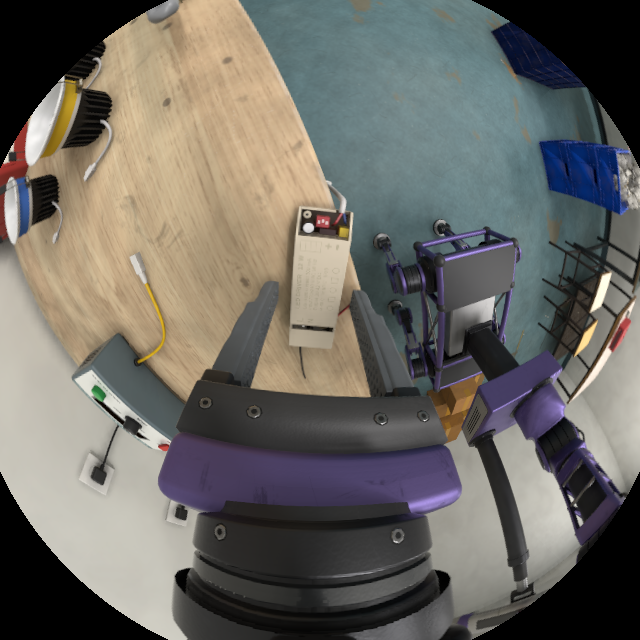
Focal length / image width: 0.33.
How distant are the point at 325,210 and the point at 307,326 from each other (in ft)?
0.34

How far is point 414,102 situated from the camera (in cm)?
57.2

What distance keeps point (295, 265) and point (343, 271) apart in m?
0.03

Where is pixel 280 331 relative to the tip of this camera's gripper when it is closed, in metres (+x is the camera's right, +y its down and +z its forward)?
(-0.035, 0.031, 0.040)

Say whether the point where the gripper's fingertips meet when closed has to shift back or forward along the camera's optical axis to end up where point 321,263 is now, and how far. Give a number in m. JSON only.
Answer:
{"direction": "back", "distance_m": 0.024}

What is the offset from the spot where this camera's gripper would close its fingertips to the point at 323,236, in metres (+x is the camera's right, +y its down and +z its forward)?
(0.006, -0.037, -0.030)

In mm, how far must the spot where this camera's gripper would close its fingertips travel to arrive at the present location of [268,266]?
45

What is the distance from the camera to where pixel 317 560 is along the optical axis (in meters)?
0.02

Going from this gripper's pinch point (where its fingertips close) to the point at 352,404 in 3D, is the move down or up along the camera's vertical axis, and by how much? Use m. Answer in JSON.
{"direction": "down", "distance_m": 0.046}

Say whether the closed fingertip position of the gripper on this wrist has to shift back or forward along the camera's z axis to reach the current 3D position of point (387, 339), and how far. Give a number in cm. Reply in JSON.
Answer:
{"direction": "back", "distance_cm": 5.7}

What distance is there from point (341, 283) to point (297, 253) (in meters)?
0.04

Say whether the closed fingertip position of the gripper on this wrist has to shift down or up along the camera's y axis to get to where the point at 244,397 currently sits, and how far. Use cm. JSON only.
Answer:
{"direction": "down", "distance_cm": 4.3}

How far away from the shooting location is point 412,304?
123.2 cm

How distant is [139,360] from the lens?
214mm

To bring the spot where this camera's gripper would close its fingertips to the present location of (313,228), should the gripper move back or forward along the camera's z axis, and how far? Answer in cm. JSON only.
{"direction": "back", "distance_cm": 3.4}

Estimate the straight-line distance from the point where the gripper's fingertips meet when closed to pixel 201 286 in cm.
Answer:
10.8

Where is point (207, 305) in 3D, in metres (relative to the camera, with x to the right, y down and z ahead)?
(-0.110, -0.014, 0.188)

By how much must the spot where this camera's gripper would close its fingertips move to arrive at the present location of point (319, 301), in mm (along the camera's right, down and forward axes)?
(4, 6, -8)

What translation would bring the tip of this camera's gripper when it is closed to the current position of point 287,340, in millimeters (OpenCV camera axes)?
(-29, 41, 46)

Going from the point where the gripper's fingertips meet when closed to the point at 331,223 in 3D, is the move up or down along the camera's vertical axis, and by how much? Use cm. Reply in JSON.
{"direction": "up", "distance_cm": 5.0}
